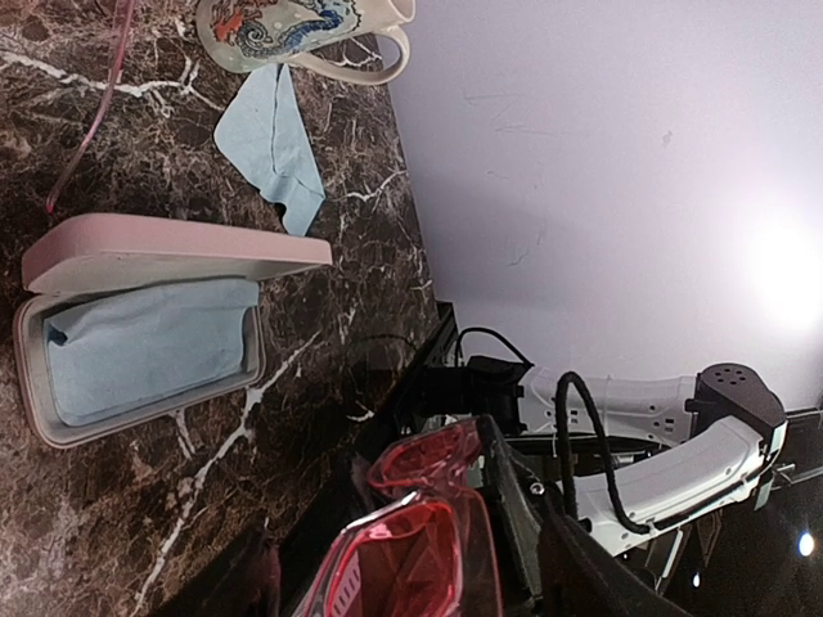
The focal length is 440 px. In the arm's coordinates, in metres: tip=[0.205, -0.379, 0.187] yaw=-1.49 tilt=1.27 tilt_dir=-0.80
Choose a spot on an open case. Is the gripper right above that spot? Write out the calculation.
Open case: pixel (169, 248)
Spot straight below the gripper: (63, 464)
Offset right in the image ~ -0.003 m
Offset up in the image ~ 0.088 m
Image right, in the arm's axes = (cos(yaw), sin(yaw)) = (cos(-1.49), sin(-1.49)) = (0.081, -0.997)
Image up, in the arm's axes = (-sin(yaw), cos(yaw)) = (0.997, 0.081)
Move = offset right * image right + offset up * image up = -0.003 * (0.081, -0.997) + 0.088 * (0.997, 0.081) = (0.087, 0.010) m
Target = tip + move = (0.205, -0.379) + (0.087, 0.010) = (0.292, -0.369) m
Distance to move = sqrt(0.087**2 + 0.010**2) = 0.088 m
Lined up (within 0.02 m)? 0.088 >= 0.02, so no
